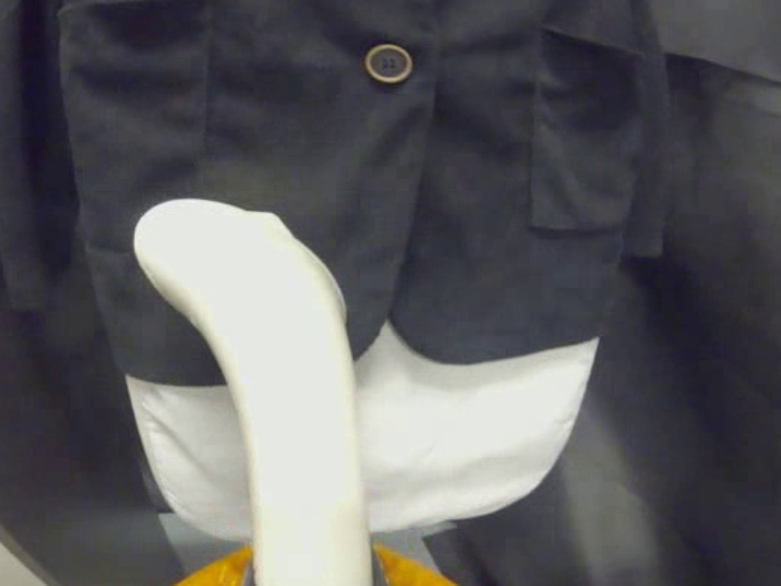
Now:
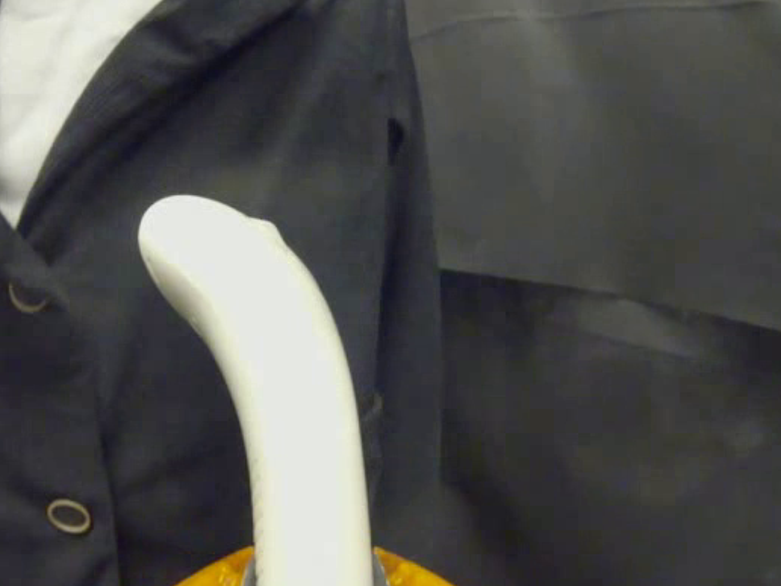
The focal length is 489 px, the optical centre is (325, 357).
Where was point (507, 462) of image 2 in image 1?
[704, 219]
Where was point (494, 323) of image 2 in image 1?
[688, 97]
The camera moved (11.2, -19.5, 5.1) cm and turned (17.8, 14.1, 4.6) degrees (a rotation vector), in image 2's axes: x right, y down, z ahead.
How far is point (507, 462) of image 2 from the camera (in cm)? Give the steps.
In image 1: (704, 219)
Lens distortion: too large to triangulate
Depth ≈ 49.8 cm
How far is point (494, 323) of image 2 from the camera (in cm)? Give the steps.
In image 1: (688, 97)
Lens distortion: too large to triangulate
Depth ≈ 49.3 cm
